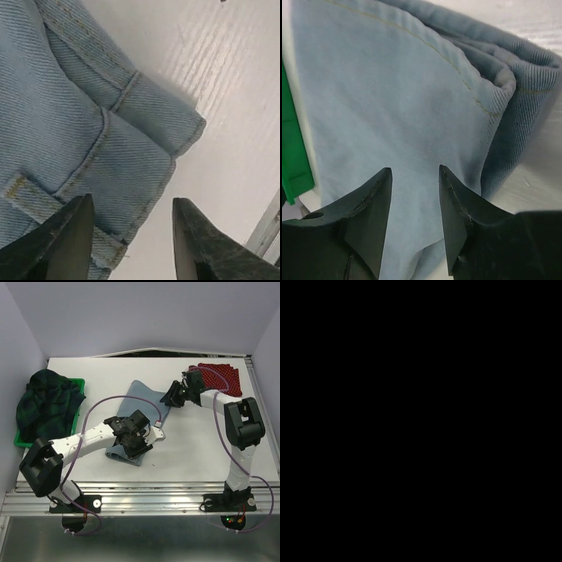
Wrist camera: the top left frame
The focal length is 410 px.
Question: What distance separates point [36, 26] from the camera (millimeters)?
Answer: 173 mm.

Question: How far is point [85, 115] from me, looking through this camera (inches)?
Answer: 7.3 in.

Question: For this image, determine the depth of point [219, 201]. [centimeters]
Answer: 23.1 cm.

